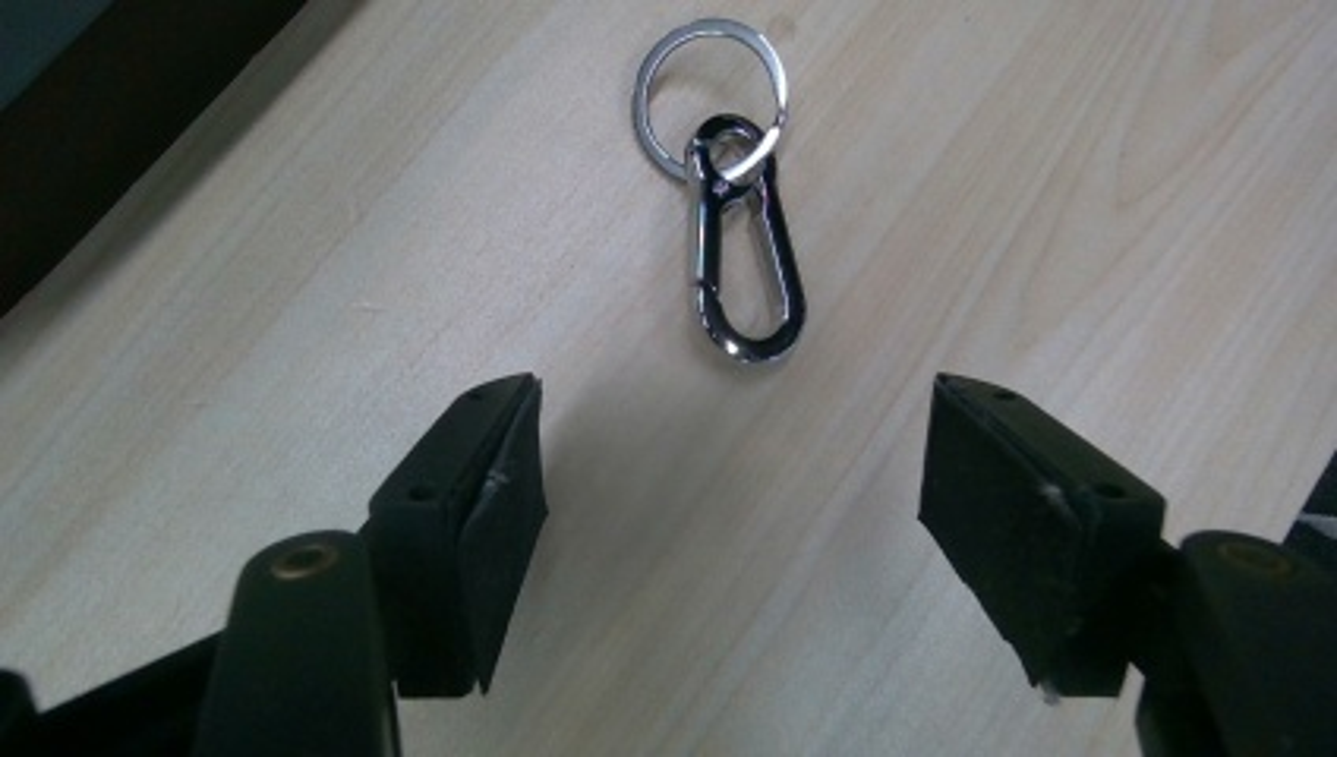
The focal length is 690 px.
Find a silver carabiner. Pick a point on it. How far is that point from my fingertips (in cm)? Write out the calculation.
Where the fingertips would meet: at (727, 424), depth ≈ 11.4 cm
Silver carabiner: at (717, 193), depth ≈ 13.0 cm
Forward = object depth − fingertip depth = 13.0 − 11.4 = 1.6 cm
Right of the fingertips ≈ 0.0 cm
Down from the fingertips ≈ -4.3 cm
Straight-line distance = √(forward² + right² + down²) = √(1.6² + 0.0² + (-4.3)²) = 4.6 cm
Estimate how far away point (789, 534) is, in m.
0.134
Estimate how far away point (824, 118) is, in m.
0.141
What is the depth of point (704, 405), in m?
0.133
